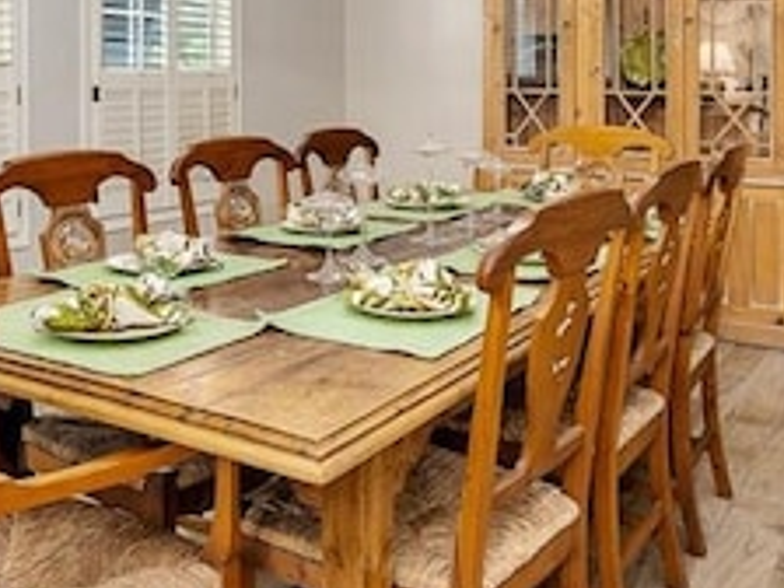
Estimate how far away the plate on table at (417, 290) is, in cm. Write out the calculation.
Edges: (344, 290), (474, 290)
Actual size ≈ 24.5 cm
Apparent size = 474 − 344 = 130 px
Focal length ≈ 1050 px
Depth = focal length × actual size / apparent size = 1050 × 24.5 / 130 = 197.9 cm
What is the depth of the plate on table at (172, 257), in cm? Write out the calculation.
Edges: (110, 256), (222, 262)
Actual size ≈ 25.7 cm
Apparent size = √((222 − 110)² + (262 − 256)²) = 112 px
Depth = focal length × actual size / apparent size = 1050 × 25.7 / 112 = 240.9 cm
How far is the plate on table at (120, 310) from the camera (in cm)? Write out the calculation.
Edges: (34, 312), (188, 312)
Actual size ≈ 26.3 cm
Apparent size = 188 − 34 = 154 px
Depth = focal length × actual size / apparent size = 1050 × 26.3 / 154 = 179.3 cm
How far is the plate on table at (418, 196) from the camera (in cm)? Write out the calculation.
Edges: (384, 196), (463, 200)
Actual size ≈ 25.6 cm
Apparent size = √((463 − 384)² + (200 − 196)²) = 79 px
Depth = focal length × actual size / apparent size = 1050 × 25.6 / 79 = 340.3 cm
